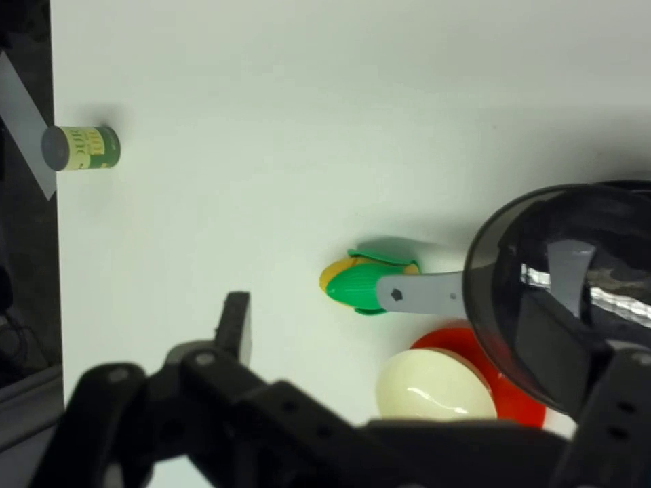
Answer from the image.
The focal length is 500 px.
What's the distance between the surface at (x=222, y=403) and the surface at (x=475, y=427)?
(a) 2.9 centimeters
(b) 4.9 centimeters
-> b
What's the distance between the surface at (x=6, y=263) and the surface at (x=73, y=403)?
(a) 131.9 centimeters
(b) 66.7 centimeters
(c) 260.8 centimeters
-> c
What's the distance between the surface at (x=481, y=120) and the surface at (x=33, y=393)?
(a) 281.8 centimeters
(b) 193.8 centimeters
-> b
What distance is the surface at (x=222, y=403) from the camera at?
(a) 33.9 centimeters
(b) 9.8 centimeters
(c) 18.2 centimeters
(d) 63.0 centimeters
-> b
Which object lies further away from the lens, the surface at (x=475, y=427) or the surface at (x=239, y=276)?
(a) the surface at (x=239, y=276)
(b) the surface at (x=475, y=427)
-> a
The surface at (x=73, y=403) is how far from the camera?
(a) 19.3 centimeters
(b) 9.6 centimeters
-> b
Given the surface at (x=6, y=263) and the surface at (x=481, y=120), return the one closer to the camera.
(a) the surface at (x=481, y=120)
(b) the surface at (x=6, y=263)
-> a
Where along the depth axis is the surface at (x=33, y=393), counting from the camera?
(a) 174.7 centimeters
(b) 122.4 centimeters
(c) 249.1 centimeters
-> a
